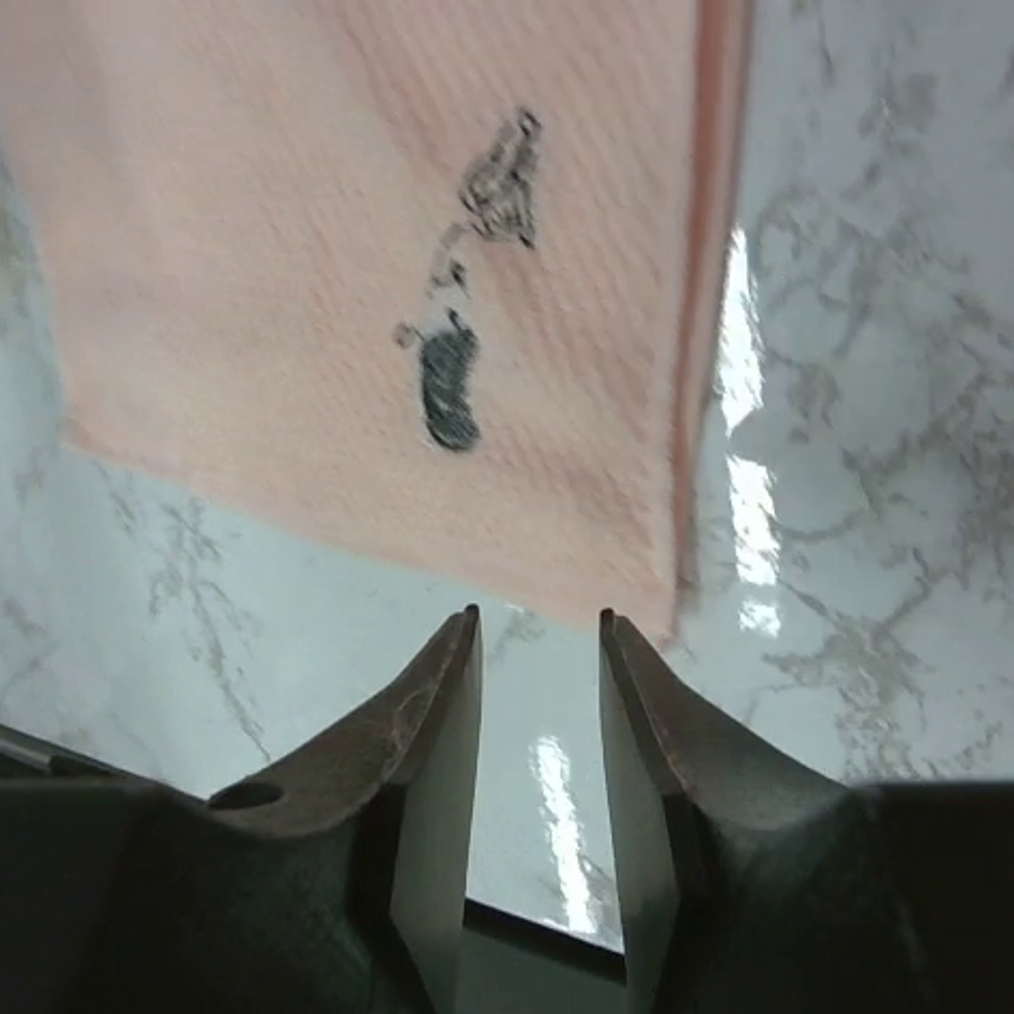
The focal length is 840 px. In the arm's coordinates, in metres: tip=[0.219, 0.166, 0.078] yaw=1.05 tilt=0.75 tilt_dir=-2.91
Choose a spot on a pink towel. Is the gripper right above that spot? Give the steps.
Pink towel: at (383, 255)
Spot straight below the gripper: (683, 524)
Error right in the picture ≈ -0.087 m
Error up in the picture ≈ 0.060 m
Picture right, in the arm's axes = (cos(yaw), sin(yaw)) = (cos(1.05), sin(1.05)) = (0.498, 0.867)
Picture up, in the arm's axes = (-sin(yaw), cos(yaw)) = (-0.867, 0.498)
Move = error right * picture right + error up * picture up = -0.087 * (0.498, 0.867) + 0.060 * (-0.867, 0.498) = (-0.095, -0.046) m
Target = tip + move = (0.219, 0.166) + (-0.095, -0.046) = (0.124, 0.120) m
Distance to move = sqrt((-0.095)^2 + (-0.046)^2) = 0.106 m
Lined up (within 0.02 m)? 0.106 >= 0.02, so no
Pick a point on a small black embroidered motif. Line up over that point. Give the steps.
Small black embroidered motif: at (450, 351)
Spot straight below the gripper: (683, 524)
Error right in the picture ≈ -0.068 m
Error up in the picture ≈ 0.036 m
Picture right, in the arm's axes = (cos(yaw), sin(yaw)) = (cos(1.05), sin(1.05)) = (0.498, 0.867)
Picture up, in the arm's axes = (-sin(yaw), cos(yaw)) = (-0.867, 0.498)
Move = error right * picture right + error up * picture up = -0.068 * (0.498, 0.867) + 0.036 * (-0.867, 0.498) = (-0.065, -0.041) m
Target = tip + move = (0.219, 0.166) + (-0.065, -0.041) = (0.154, 0.125) m
Distance to move = sqrt((-0.065)^2 + (-0.041)^2) = 0.077 m
Lined up before the move (within 0.02 m)? 0.077 >= 0.02, so no
